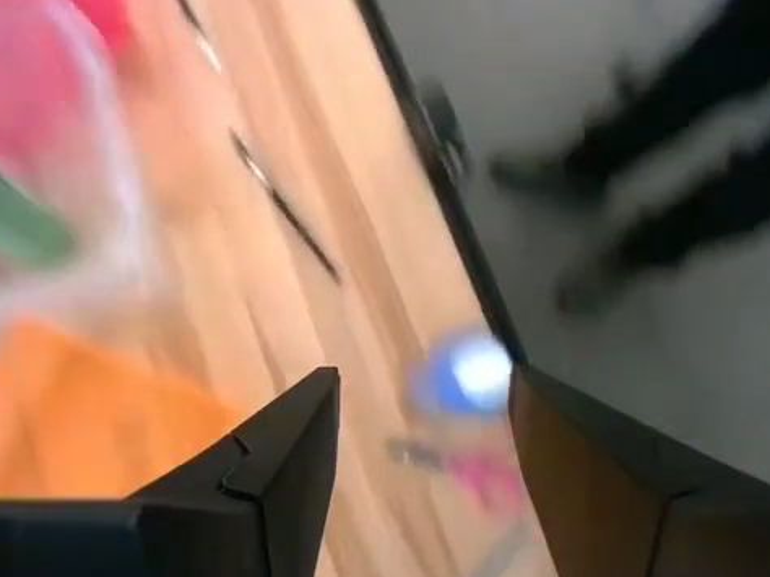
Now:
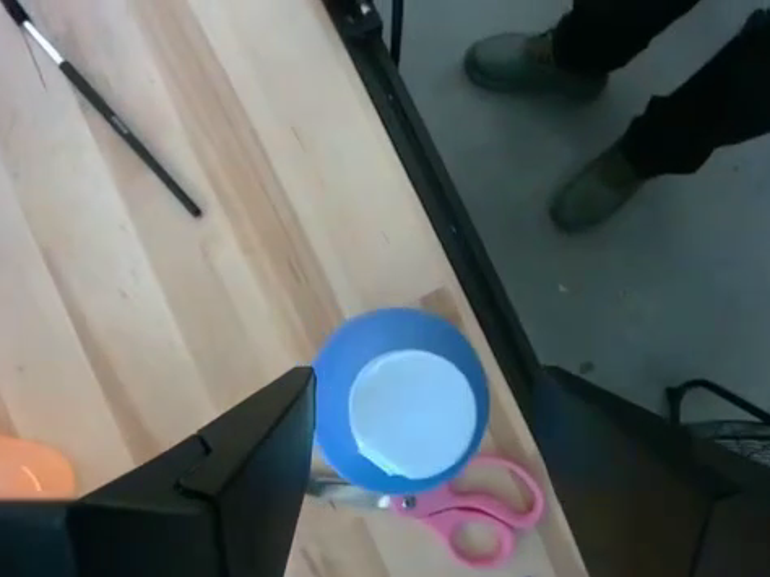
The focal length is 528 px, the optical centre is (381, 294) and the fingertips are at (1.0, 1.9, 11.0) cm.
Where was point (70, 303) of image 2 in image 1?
[257, 328]
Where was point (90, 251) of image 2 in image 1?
[272, 300]
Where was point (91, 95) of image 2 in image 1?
[280, 204]
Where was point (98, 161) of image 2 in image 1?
[281, 246]
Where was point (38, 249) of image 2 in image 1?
[241, 297]
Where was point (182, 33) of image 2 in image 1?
[335, 168]
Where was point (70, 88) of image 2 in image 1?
[269, 201]
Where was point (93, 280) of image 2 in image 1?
[272, 316]
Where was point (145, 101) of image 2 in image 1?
[311, 210]
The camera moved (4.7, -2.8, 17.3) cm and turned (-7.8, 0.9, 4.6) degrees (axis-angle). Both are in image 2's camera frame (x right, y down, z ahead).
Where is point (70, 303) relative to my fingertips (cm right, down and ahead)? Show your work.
Same point in image 1: (257, 328)
Lens distortion: small
With the camera's turn undone = (257, 328) rotated by (7.8, -0.9, -4.6) degrees = (249, 266)
Parallax in x = 249 - 70 = 179 px
Pixels from centre = 249 - 381 = -132 px
Depth = (focal length * move right - pixels from centre * move ahead) / parallax = (528 * 4.7 - (-132) * 17.3) / 179 = (2481.6 - (-2283.6)) / 179 = 4765.2 / 179 = 26.6 cm
Right of the camera = (x - centre x) * depth / focal length = (70 - 381) * 26.6 / 528 = -15.7 cm
Down from the camera = (y - centre y) * depth / focal length = (303 - 294) * 26.6 / 528 = 0.5 cm
Offset = (right, down, depth) - fingertips = (-15.7, 0.5, 26.6) - (1.0, 1.9, 11.0) = (-16.7, -1.4, 15.6) cm
Would closing now pinch that exact spot? no
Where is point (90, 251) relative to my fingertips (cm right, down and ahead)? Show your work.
Same point in image 1: (272, 300)
Lens distortion: small
With the camera's turn undone = (272, 300) rotated by (7.8, -0.9, -4.6) degrees = (261, 237)
Parallax in x = 261 - 90 = 171 px
Pixels from centre = 261 - 381 = -120 px
Depth = (focal length * move right - pixels from centre * move ahead) / parallax = (528 * 4.7 - (-120) * 17.3) / 171 = (2481.6 - (-2076)) / 171 = 4557.6 / 171 = 26.7 cm
Right of the camera: about -14.9 cm
Down from the camera: about -2.2 cm
Offset = (right, down, depth) - fingertips = (-14.9, -2.2, 26.7) - (1.0, 1.9, 11.0) = (-15.9, -4.1, 15.7) cm
Would closing now pinch that exact spot? no
